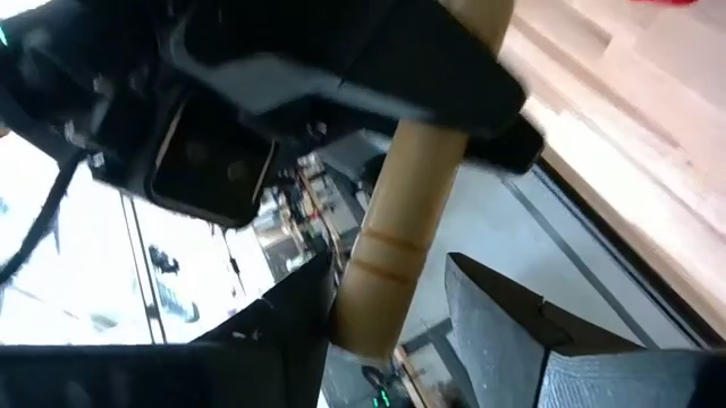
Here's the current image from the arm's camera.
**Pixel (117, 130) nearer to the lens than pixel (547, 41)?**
Yes

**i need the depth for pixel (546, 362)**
The distance between the camera and pixel (546, 362) comes out to 6.1 centimetres.

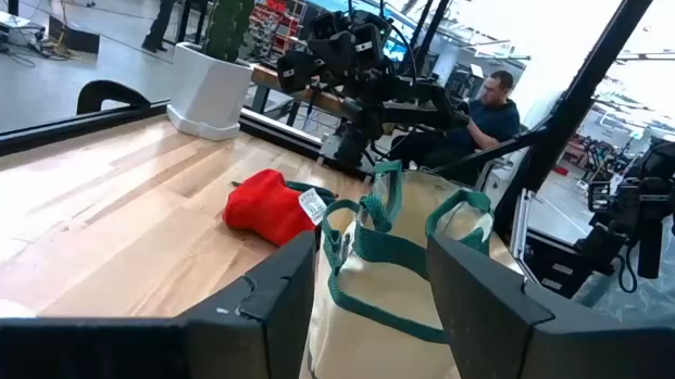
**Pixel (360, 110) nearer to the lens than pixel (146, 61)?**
Yes

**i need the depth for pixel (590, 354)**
The distance between the camera and pixel (590, 354) comes out to 4.5 centimetres.

